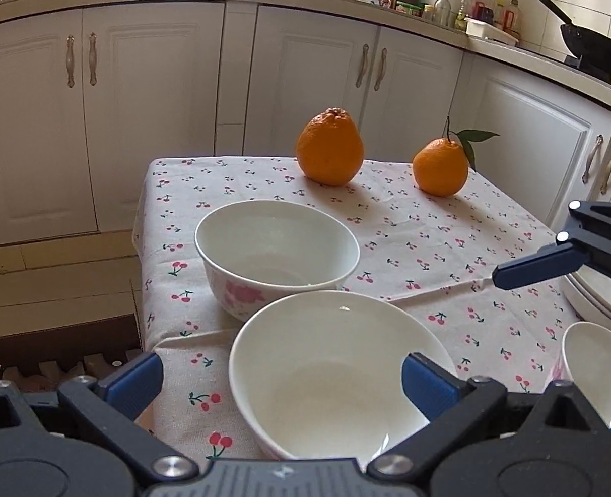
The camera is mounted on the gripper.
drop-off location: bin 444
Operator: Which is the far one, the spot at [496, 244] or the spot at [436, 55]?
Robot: The spot at [436, 55]
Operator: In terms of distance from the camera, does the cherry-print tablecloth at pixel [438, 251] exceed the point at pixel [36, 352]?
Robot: No
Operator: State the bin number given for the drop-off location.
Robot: Bin 444
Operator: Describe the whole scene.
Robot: A table with a cherry-patterned cloth stands in a kitchen, holding white bowls, some plates and two orange fruits. Pale cabinets line the background beneath a counter with bottles and a dark pan. Dark gripper fingers with blue pads reach in along the bottom and right.
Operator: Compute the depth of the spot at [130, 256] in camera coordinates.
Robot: 113.5 cm
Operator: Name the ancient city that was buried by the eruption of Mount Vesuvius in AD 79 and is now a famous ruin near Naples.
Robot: The city was Pompeii.
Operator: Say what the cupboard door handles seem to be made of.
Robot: The handles seem to be made of metal.
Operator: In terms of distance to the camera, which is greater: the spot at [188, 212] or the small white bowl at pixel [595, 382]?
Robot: The spot at [188, 212]
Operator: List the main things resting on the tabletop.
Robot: White bowls, two orange fruits, stacked plates
